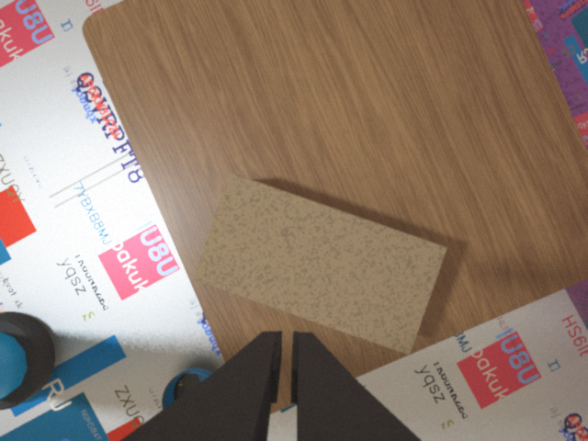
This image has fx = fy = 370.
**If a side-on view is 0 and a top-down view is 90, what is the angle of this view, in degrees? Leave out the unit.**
89

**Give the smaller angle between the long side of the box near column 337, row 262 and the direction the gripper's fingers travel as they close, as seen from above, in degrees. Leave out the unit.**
18

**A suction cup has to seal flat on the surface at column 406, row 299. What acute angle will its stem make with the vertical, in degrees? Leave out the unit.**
0

